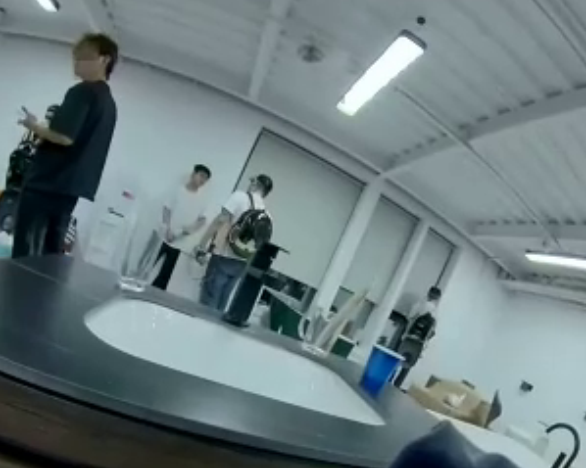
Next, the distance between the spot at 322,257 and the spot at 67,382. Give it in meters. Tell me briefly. I get 4.04 m.
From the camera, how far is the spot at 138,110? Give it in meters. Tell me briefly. That's 3.46 m.
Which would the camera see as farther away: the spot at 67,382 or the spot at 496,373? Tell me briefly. Probably the spot at 496,373.
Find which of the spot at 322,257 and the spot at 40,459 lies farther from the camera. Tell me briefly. The spot at 322,257 is further away.
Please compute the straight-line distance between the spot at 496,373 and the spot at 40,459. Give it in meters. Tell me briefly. approx 5.69 m
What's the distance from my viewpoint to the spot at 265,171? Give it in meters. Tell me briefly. The spot at 265,171 sits about 4.00 m away.
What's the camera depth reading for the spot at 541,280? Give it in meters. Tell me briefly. 4.08 m from the camera.
